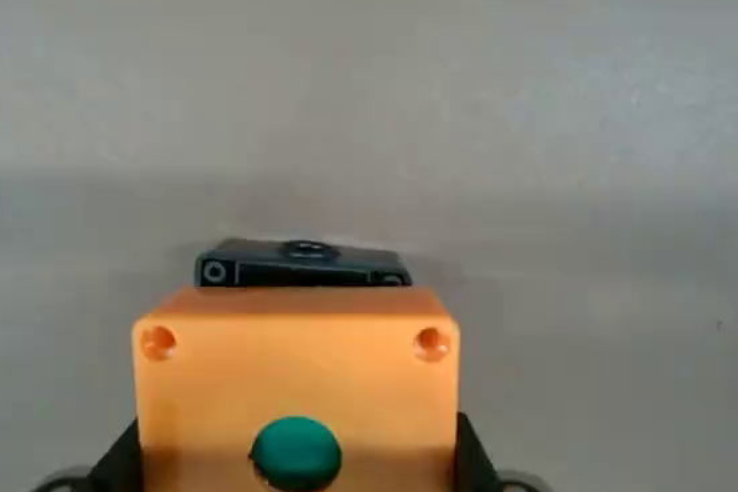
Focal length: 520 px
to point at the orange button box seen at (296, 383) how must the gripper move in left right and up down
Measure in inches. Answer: 0.0 left; 1.0 up
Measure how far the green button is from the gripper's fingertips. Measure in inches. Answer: 1.2
